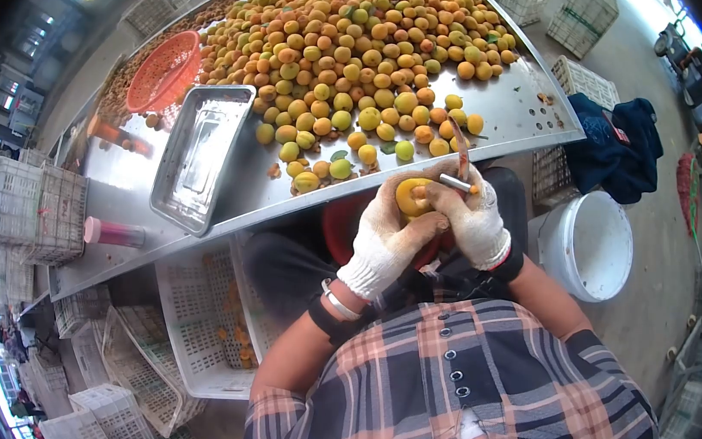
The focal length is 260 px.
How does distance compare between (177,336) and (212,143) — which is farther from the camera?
(177,336)

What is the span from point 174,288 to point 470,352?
3.070 feet

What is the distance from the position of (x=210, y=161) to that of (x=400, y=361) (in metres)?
0.578

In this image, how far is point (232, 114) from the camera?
21.48 inches

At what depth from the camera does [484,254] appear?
0.262m

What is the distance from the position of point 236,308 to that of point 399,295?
2.523 ft

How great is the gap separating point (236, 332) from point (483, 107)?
1073 millimetres

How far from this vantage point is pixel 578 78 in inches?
21.05

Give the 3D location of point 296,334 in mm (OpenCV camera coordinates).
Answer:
(-64, 136, 287)

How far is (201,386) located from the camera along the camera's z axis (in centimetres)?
64.8

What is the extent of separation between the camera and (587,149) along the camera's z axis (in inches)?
17.75

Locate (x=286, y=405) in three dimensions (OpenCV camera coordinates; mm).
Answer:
(-74, 209, 237)

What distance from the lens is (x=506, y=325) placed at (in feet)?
0.694

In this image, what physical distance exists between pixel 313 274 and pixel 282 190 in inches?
7.97

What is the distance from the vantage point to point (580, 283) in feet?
1.494

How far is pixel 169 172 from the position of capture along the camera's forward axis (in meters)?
0.571

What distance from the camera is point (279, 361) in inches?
10.95

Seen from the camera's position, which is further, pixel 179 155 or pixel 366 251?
pixel 179 155

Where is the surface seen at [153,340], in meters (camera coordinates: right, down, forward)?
(-0.821, 0.482, 0.775)

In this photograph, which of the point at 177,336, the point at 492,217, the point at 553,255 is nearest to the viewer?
the point at 492,217

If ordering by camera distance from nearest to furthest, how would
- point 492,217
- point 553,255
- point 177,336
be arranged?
point 492,217
point 553,255
point 177,336

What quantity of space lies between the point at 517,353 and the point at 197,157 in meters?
0.718
